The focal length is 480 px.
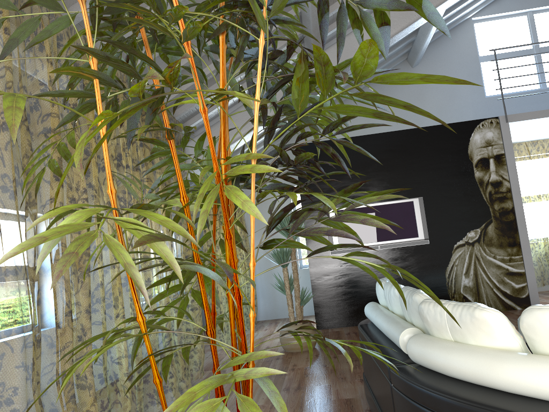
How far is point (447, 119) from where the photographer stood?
8.26 metres

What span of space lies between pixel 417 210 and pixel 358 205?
5745 millimetres

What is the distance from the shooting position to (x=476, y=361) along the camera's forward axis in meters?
1.56

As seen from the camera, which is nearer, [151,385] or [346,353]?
[346,353]

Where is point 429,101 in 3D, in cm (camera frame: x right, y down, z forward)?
(271, -182, 832)

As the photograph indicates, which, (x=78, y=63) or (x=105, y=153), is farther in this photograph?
(x=78, y=63)

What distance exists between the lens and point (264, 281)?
8315mm

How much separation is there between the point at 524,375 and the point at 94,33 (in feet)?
4.88

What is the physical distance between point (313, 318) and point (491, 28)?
5982 millimetres

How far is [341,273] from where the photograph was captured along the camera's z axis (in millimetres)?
6547

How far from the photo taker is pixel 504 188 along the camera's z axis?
6429 mm

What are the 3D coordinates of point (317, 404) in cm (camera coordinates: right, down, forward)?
(30, 136, 327)

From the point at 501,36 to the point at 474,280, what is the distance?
4.69 metres

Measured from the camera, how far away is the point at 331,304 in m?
6.52

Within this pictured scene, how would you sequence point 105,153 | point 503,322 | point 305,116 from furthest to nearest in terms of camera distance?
point 503,322, point 305,116, point 105,153

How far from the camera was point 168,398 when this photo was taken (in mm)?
6550

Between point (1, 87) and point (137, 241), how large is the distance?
711cm

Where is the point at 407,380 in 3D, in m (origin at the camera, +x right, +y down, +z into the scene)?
(0.51, 0.67, 1.83)

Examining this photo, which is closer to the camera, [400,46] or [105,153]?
[105,153]

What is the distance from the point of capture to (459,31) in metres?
8.39

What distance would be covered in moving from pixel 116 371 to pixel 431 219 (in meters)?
4.65

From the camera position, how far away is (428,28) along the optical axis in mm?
6994

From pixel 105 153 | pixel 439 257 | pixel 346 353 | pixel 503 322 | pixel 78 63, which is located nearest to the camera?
pixel 105 153
